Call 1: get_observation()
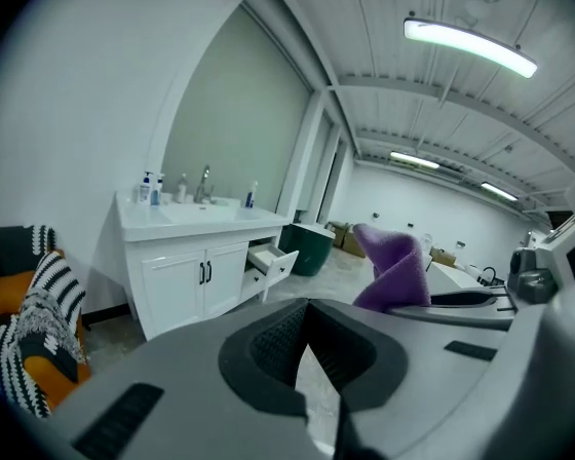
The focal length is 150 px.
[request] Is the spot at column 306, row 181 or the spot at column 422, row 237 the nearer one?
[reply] the spot at column 306, row 181
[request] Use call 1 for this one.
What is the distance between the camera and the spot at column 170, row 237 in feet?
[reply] 1.7 ft
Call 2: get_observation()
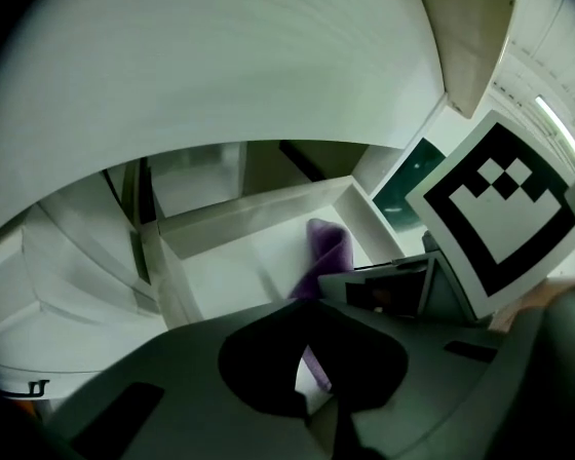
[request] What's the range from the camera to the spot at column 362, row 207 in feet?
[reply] 0.7 ft
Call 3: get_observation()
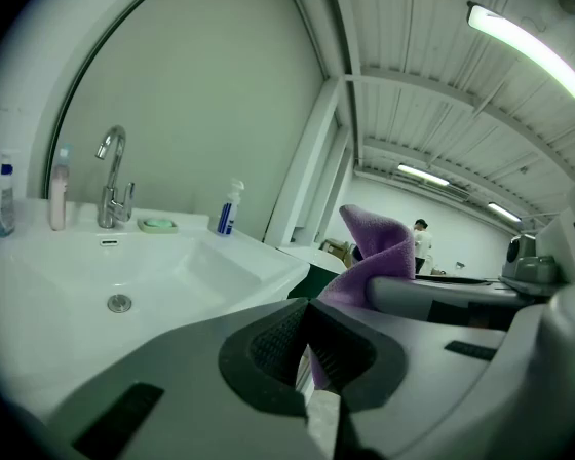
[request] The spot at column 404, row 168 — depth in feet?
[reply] 8.5 ft
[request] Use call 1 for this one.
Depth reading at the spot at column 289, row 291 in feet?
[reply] 5.2 ft
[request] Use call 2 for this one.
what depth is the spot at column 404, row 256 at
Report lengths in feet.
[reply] 0.6 ft
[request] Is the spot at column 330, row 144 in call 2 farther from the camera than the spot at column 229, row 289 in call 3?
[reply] no
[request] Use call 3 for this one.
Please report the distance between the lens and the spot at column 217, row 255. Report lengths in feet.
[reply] 1.6 ft
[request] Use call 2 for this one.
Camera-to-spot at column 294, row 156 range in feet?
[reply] 1.0 ft
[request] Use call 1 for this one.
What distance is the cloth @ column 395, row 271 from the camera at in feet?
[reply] 0.4 ft
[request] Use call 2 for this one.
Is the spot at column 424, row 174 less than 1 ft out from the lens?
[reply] no
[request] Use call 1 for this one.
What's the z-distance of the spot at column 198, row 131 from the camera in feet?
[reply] 3.1 ft
